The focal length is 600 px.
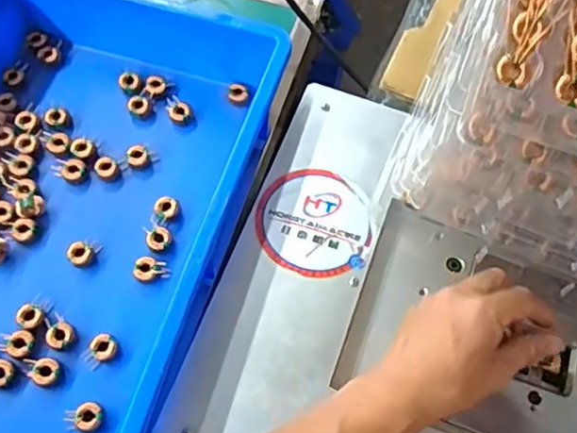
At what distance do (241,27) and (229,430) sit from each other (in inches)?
13.36

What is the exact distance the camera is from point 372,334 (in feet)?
1.536

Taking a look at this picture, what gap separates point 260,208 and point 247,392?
0.151 meters

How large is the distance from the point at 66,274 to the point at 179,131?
17.1cm

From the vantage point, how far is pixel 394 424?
37.5 cm

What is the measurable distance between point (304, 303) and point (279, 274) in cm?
3.1

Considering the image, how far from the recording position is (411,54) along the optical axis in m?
0.584

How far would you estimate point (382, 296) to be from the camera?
483mm

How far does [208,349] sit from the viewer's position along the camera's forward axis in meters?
0.440

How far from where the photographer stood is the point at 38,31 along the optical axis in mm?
594

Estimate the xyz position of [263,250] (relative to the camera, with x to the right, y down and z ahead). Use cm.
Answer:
(-2.0, 2.8, 47.7)

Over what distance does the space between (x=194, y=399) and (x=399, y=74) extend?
1.141 feet

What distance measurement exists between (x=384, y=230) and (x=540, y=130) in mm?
158

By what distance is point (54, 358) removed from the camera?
457mm

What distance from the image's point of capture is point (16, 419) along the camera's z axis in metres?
0.442

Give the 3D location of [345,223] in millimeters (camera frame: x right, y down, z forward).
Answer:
(46, 6, 494)

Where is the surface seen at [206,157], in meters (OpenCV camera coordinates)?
(-0.078, -0.055, 0.565)

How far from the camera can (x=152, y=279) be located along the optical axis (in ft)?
1.608
